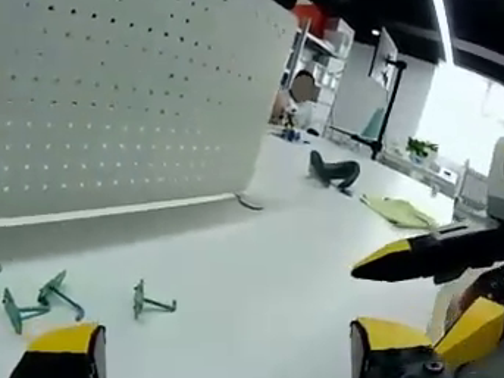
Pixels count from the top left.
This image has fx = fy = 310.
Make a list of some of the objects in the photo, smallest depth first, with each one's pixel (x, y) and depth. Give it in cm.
- green hook: [16, 315]; 19.5 cm
- green hook: [55, 286]; 24.9 cm
- green hook: [140, 300]; 26.9 cm
- green cloth: [397, 212]; 80.7 cm
- green potted plant: [419, 152]; 336.2 cm

